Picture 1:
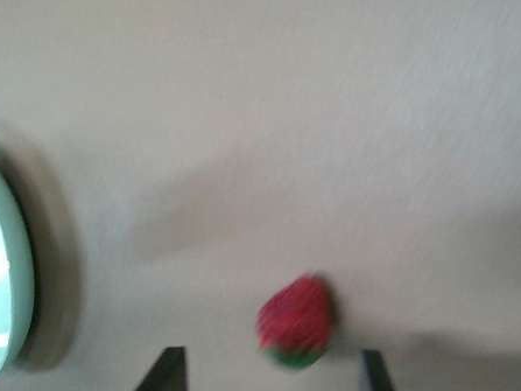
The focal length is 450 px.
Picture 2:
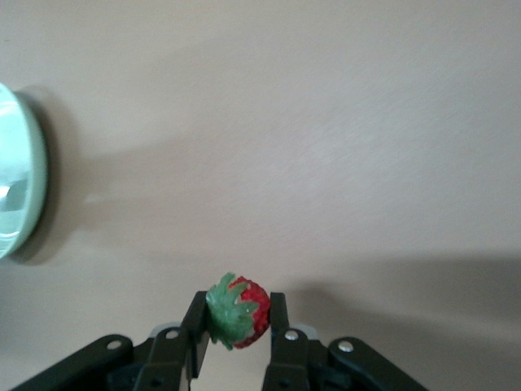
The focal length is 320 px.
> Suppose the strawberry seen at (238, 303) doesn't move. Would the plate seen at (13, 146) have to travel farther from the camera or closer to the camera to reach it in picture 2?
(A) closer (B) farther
(A)
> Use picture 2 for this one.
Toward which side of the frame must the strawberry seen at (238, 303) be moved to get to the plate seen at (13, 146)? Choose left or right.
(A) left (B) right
(A)
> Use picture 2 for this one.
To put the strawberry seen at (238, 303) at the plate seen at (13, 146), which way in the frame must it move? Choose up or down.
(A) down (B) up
(B)
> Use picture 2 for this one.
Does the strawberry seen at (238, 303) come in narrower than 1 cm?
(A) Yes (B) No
(B)
